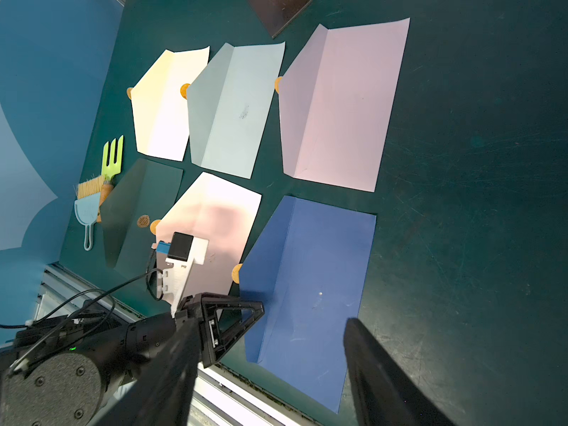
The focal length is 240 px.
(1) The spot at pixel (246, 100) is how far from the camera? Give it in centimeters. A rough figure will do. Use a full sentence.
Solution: The spot at pixel (246, 100) is at a depth of 40 centimetres.
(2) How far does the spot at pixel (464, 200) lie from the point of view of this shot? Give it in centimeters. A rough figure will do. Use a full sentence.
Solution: The picture puts the spot at pixel (464, 200) at a depth of 28 centimetres.
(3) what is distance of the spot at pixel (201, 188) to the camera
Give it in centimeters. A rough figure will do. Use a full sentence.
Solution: The spot at pixel (201, 188) appears at a camera distance of 42 centimetres.
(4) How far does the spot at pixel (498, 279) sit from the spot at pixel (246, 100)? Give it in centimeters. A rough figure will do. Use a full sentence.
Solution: Taking depth into account, the spot at pixel (246, 100) and the spot at pixel (498, 279) are 40 centimetres apart.
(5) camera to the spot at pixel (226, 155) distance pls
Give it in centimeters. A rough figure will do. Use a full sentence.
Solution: Relative to the camera, the spot at pixel (226, 155) sits at a depth of 41 centimetres.
